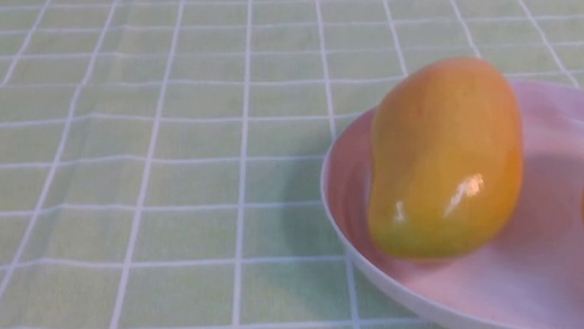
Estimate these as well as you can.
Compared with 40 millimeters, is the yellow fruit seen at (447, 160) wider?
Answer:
Yes.
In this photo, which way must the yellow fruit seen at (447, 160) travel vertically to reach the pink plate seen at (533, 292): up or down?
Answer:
down
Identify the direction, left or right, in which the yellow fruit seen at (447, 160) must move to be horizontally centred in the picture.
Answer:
left
